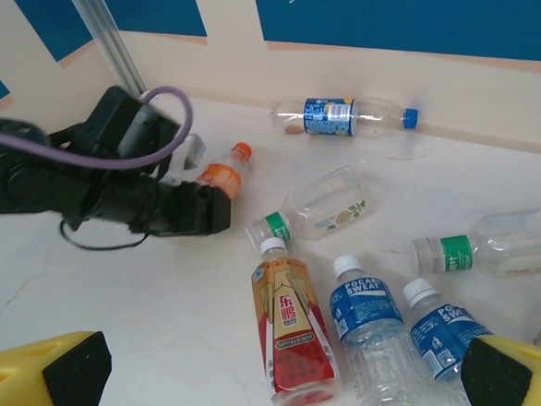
<question>How far ahead of the fingertips is the orange-capped bottle at column 227, row 173, measured along the gripper's pointing direction? Report lengths in metres.</question>
<answer>Looks like 0.420 metres.</answer>
<question>Looking at the image, how far left or right of the fingertips is the white cap at column 420, row 288? Report lengths in metres.</question>
<answer>Just about 0.136 metres to the right.</answer>
<question>What's the tool-frame vertical offset between the gripper's line and the blue-labelled bottle at column 387, row 369? Report lengths in metres.</question>
<answer>It's 0.183 metres down.</answer>
<question>For alignment with the orange-capped bottle at column 227, row 173, is a left correction of the hand required? Answer yes or no.</question>
<answer>yes</answer>
<question>By how much, and which way, is the blue-labelled bottle at column 387, row 369 off to the side of the gripper? Report lengths in metres.</question>
<answer>It comes to 0.090 metres to the right.</answer>
